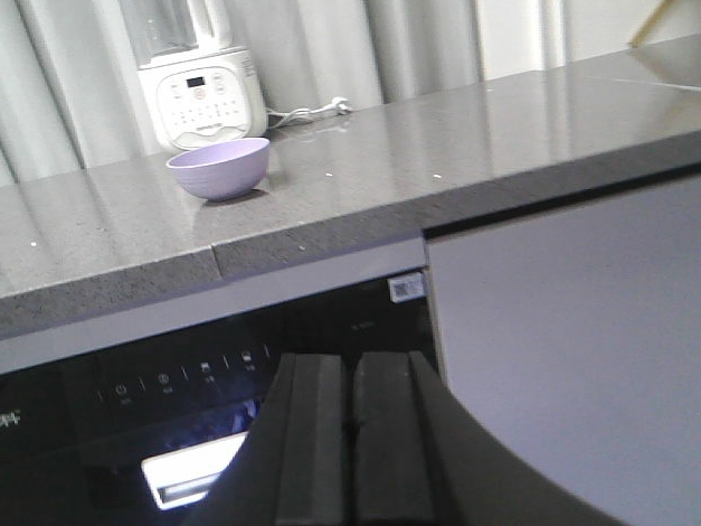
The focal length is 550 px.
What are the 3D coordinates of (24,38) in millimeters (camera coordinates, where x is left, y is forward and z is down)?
(611, 1033, -421)

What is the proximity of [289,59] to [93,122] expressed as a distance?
1.339 ft

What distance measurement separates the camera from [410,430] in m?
0.091

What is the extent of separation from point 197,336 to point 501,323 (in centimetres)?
35.7

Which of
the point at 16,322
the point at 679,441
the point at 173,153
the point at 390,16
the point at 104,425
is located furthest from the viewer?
the point at 390,16

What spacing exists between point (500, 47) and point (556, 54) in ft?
0.401

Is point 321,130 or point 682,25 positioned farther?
point 682,25

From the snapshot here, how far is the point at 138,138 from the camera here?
3.720 feet

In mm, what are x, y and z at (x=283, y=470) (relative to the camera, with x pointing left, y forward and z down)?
(10, 81, 30)

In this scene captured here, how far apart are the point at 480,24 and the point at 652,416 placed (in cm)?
82.4

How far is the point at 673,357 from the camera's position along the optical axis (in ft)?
2.419

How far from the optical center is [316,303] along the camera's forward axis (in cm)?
63.0

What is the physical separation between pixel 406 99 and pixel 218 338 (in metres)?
0.762

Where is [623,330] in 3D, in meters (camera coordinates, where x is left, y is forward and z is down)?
(-0.344, 0.708, 0.085)

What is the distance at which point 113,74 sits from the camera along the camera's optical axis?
3.575 ft

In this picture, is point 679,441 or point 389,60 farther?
point 389,60

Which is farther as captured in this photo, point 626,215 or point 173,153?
point 173,153

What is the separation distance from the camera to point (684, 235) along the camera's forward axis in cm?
67.6

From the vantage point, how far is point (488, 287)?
25.69 inches

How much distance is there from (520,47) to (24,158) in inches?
41.50

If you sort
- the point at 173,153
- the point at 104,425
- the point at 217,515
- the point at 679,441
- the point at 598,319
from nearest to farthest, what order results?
the point at 217,515 < the point at 104,425 < the point at 598,319 < the point at 679,441 < the point at 173,153

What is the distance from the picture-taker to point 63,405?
623 mm

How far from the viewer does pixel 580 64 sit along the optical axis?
1.159 metres
